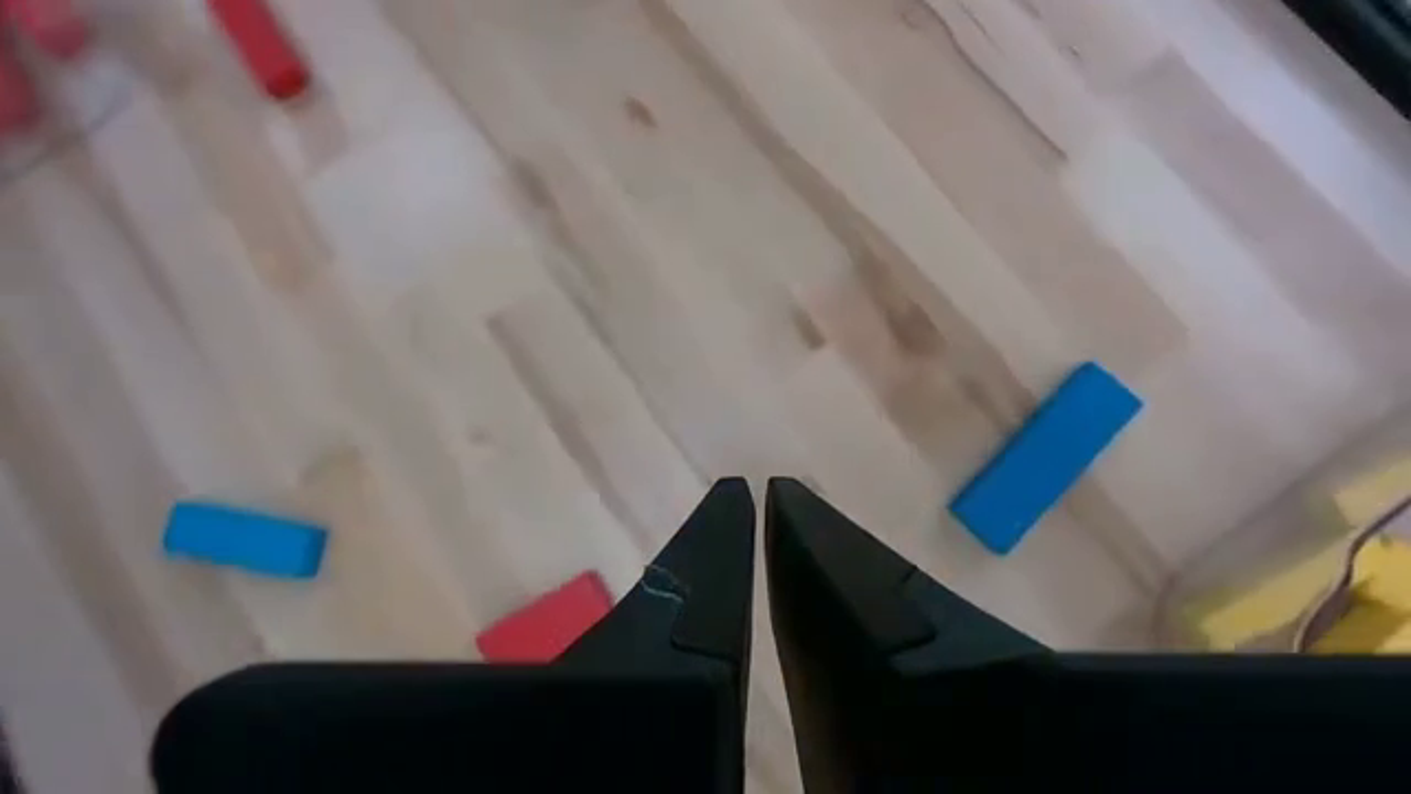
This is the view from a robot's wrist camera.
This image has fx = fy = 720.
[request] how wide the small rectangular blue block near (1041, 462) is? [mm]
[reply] about 31 millimetres
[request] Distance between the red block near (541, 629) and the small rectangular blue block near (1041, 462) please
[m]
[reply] about 0.232 metres
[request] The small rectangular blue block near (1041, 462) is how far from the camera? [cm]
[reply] about 30.7 centimetres
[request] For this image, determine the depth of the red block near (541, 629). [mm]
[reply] about 321 millimetres
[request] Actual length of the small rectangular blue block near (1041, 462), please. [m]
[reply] about 0.090 metres
